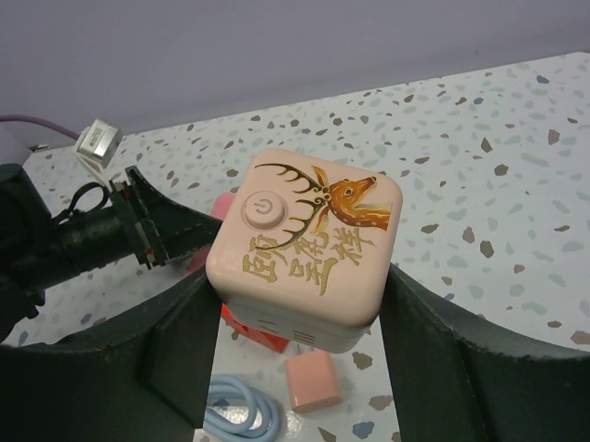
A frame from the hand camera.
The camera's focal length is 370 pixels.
nearest pick (the surface at (x=341, y=275), the surface at (x=147, y=296)) - the surface at (x=341, y=275)
the surface at (x=42, y=157) z-depth - 74.8 centimetres
the surface at (x=99, y=302) distance from lens - 46.1 centimetres
estimated 3D distance, the surface at (x=42, y=157) to the surface at (x=341, y=275) - 84.1 centimetres
distance to the surface at (x=552, y=137) minus distance to the surface at (x=245, y=308) - 30.4 centimetres
the surface at (x=243, y=366) observed depth - 35.8 centimetres
Distance (the surface at (x=243, y=366), the surface at (x=147, y=296)) - 16.4 centimetres
